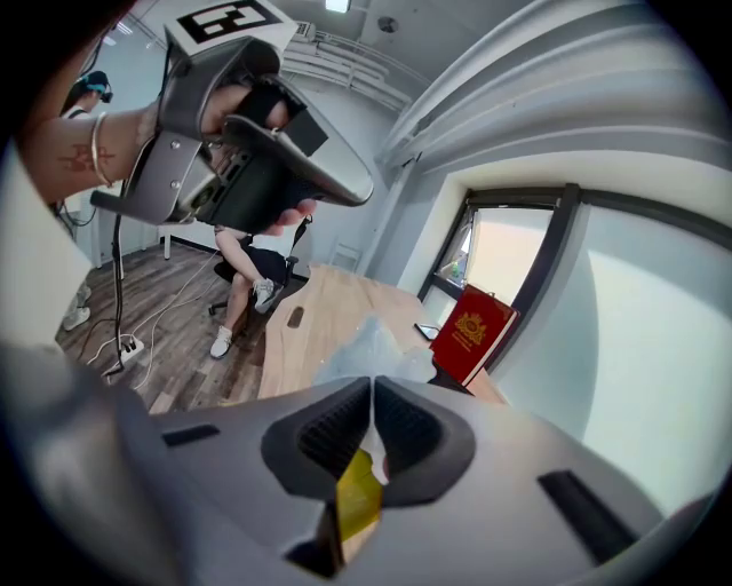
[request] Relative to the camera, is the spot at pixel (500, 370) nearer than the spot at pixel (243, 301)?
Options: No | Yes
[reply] Yes
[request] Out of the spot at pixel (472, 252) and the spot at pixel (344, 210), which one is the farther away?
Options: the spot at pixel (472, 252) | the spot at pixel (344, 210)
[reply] the spot at pixel (344, 210)
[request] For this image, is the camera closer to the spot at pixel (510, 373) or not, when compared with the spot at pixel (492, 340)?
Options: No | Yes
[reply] No
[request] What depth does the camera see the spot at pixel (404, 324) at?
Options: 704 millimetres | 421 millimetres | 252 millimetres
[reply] 704 millimetres
